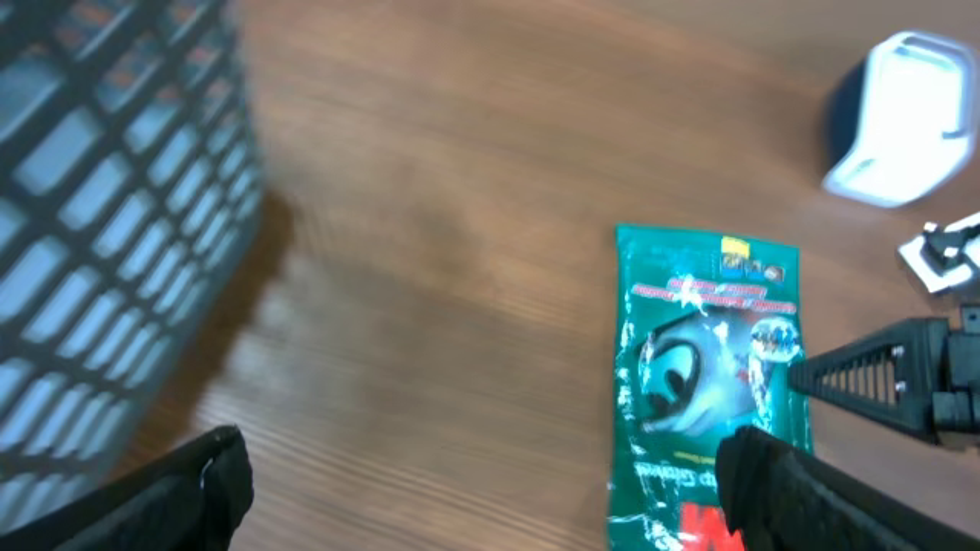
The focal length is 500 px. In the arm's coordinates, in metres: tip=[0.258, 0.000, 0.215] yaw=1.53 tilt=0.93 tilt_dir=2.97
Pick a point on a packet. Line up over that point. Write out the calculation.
Packet: at (709, 342)
Where the gripper would land: (422, 502)
Offset right in the image ≈ 0.201 m
Offset up in the image ≈ 0.110 m
Image right, in the arm's axes = (cos(yaw), sin(yaw)) = (cos(1.53), sin(1.53)) = (0.041, 0.999)
Image up, in the arm's axes = (-sin(yaw), cos(yaw)) = (-0.999, 0.041)
Move = offset right * image right + offset up * image up = 0.201 * (0.041, 0.999) + 0.110 * (-0.999, 0.041) = (-0.102, 0.205) m
Target = tip + move = (0.258, 0.000) + (-0.102, 0.205) = (0.156, 0.205) m
Distance to move = sqrt((-0.102)^2 + 0.205^2) = 0.229 m
Already lined up (within 0.02 m)? 0.229 >= 0.02, so no
